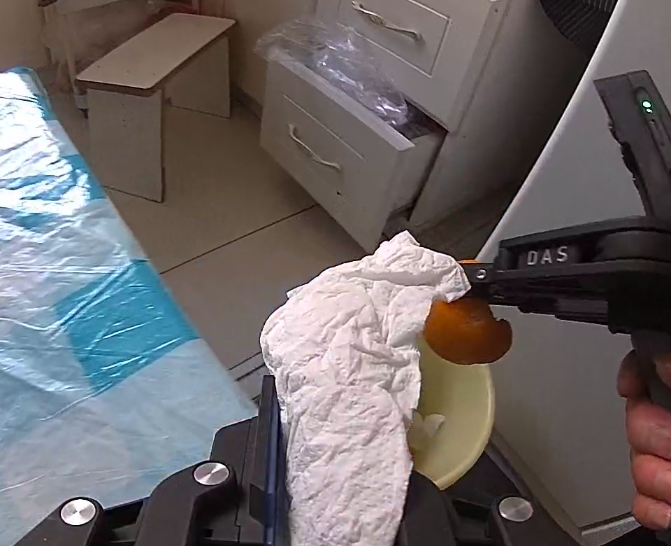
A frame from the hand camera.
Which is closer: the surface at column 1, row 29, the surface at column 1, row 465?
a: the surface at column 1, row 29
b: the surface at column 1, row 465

b

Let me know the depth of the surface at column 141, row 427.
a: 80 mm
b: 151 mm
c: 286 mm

b

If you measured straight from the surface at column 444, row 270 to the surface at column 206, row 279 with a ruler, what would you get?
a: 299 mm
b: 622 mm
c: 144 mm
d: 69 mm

b

